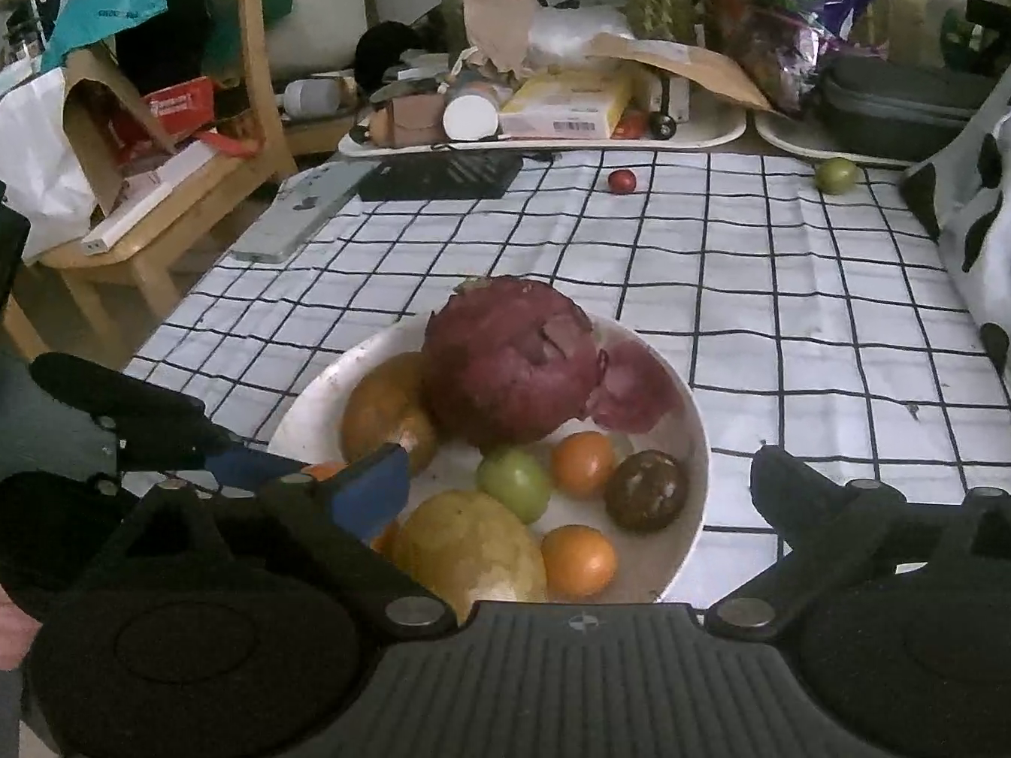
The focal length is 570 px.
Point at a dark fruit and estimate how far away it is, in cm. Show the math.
Pixel: (648, 492)
Endpoints: (631, 532), (661, 451)
Apparent size = sqrt((661 - 631)**2 + (532 - 451)**2) = 86 px
Physical size ~ 3.4 cm
Distance = focal length * physical size / apparent size = 570 * 3.4 / 86 = 22.5 cm
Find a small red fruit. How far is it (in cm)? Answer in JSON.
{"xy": [620, 180], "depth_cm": 43.3}
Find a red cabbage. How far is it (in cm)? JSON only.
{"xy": [511, 367], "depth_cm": 21.7}
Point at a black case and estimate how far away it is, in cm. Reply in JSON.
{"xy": [898, 108], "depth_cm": 38.3}
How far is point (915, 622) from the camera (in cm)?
4.5
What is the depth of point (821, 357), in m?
0.287
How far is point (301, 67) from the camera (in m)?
0.941
